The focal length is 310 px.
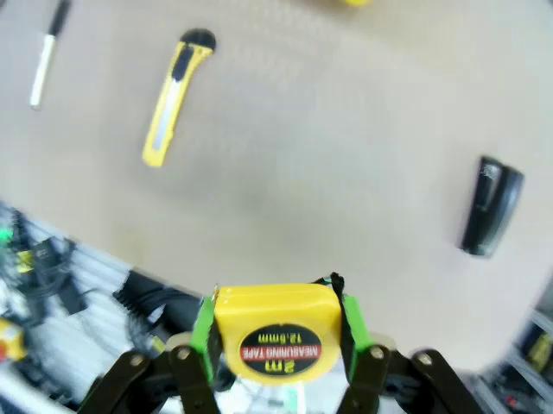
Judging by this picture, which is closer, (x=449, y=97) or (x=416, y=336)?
(x=449, y=97)

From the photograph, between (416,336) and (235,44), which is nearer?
(235,44)

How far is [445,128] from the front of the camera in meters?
0.239

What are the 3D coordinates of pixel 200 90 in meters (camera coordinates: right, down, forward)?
(-0.058, -0.105, 0.246)

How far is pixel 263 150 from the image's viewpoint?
257 mm

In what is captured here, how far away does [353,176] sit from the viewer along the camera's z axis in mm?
259

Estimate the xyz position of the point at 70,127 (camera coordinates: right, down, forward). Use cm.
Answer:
(-19.2, -8.7, 25.5)

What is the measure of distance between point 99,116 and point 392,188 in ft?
0.886

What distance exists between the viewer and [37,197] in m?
0.280

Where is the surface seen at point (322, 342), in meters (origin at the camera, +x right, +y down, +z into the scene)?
(0.023, 0.054, 0.125)

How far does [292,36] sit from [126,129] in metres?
0.161

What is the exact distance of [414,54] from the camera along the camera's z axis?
0.222m

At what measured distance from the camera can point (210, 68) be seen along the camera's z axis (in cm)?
23.8

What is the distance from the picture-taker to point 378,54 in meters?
0.224

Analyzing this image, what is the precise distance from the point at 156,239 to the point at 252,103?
0.152 metres

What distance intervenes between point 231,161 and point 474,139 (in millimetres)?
221

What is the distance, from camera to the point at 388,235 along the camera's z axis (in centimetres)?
27.2

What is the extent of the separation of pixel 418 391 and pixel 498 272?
0.901ft

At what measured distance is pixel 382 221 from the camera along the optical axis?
268 mm

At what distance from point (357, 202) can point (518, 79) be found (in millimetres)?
211
